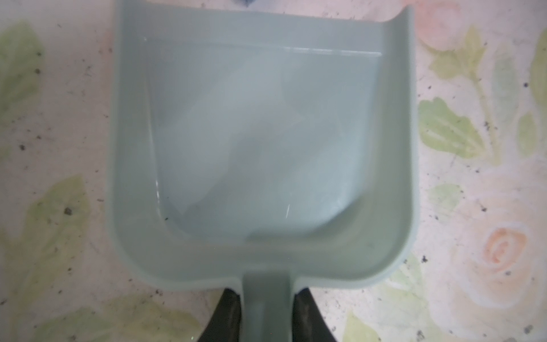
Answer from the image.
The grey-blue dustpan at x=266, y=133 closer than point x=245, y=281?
no

